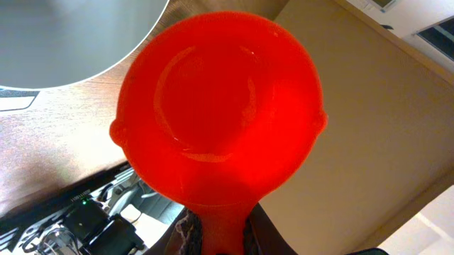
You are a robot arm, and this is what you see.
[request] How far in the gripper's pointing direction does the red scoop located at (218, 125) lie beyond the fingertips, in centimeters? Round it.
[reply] I'd say 1cm.
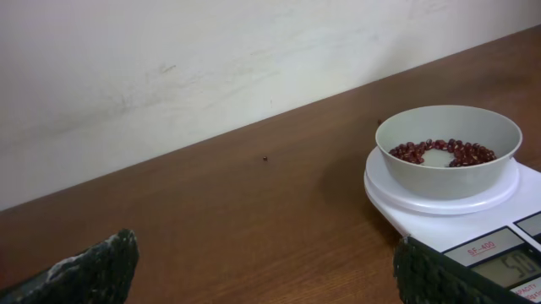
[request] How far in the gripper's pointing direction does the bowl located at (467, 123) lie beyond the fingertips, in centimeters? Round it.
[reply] I'd say 21cm.
